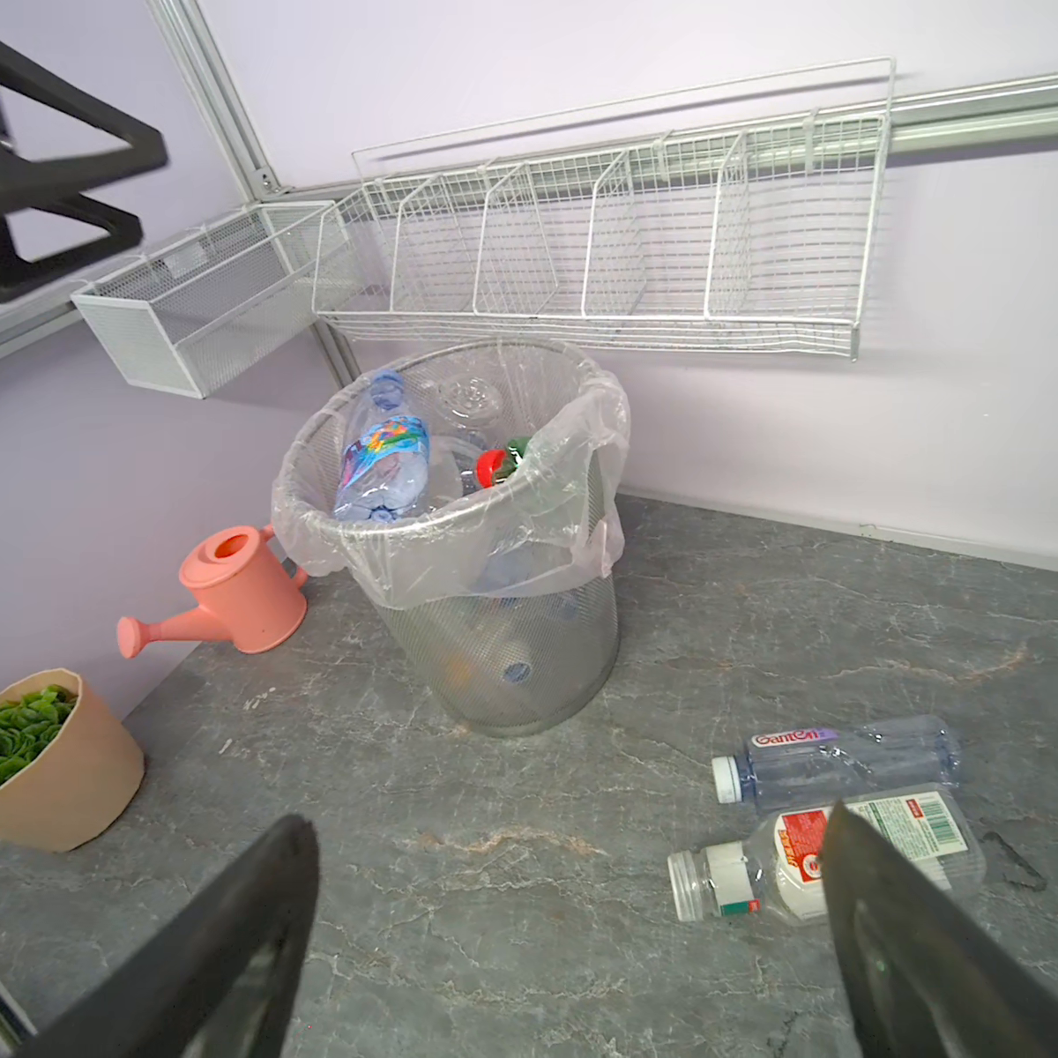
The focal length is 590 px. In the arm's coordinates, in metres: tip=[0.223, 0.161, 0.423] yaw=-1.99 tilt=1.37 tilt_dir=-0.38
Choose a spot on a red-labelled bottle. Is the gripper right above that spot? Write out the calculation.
Red-labelled bottle: at (767, 871)
Going straight down, the gripper lands: below the picture
Gap right in the picture: about 0.071 m
Gap up in the picture: about 0.139 m
Picture right, in the arm's axes = (cos(yaw), sin(yaw)) = (cos(-1.99), sin(-1.99)) = (-0.407, -0.913)
Picture up, in the arm's axes = (-sin(yaw), cos(yaw)) = (0.913, -0.407)
Move = gap right * picture right + gap up * picture up = 0.071 * (-0.407, -0.913) + 0.139 * (0.913, -0.407) = (0.098, -0.121) m
Target = tip + move = (0.223, 0.161) + (0.098, -0.121) = (0.321, 0.040) m
Distance to move = sqrt(0.098^2 + (-0.121)^2) = 0.156 m
Lined up (within 0.02 m)? 0.156 >= 0.02, so no
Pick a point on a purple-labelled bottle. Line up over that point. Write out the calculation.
Purple-labelled bottle: at (835, 756)
Going straight down, the gripper lands: below the picture
Gap right in the picture: about 0.138 m
Gap up in the picture: about 0.201 m
Picture right, in the arm's axes = (cos(yaw), sin(yaw)) = (cos(-1.99), sin(-1.99)) = (-0.407, -0.913)
Picture up, in the arm's axes = (-sin(yaw), cos(yaw)) = (0.913, -0.407)
Move = gap right * picture right + gap up * picture up = 0.138 * (-0.407, -0.913) + 0.201 * (0.913, -0.407) = (0.127, -0.208) m
Target = tip + move = (0.223, 0.161) + (0.127, -0.208) = (0.350, -0.047) m
Distance to move = sqrt(0.127^2 + (-0.208)^2) = 0.244 m
Lined up before the move (within 0.02 m)? 0.244 >= 0.02, so no
